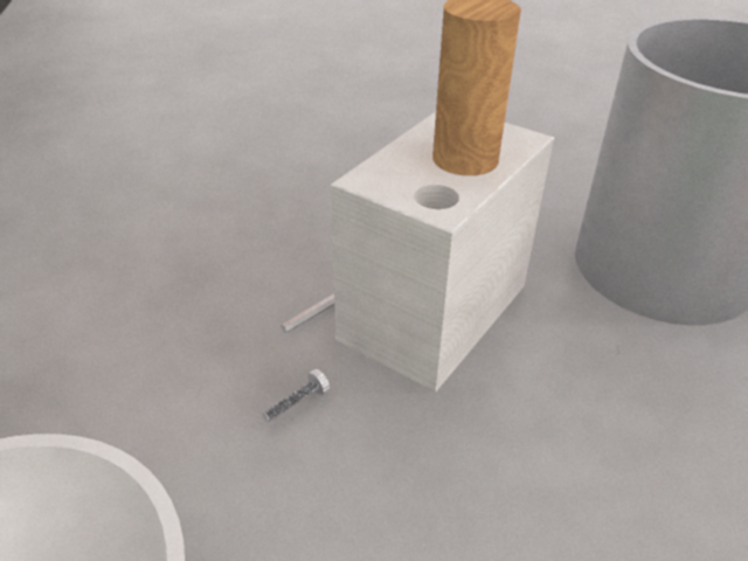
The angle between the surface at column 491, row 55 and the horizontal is 90 degrees.
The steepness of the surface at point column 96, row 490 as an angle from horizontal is 60 degrees.
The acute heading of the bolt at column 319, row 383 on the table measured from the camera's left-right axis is 44 degrees.
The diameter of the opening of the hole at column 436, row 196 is 1.5 centimetres.
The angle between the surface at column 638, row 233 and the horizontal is 90 degrees.
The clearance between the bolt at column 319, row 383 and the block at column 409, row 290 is 2.3 centimetres.
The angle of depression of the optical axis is 40 degrees.
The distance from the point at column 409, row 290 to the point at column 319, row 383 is 5.0 centimetres.
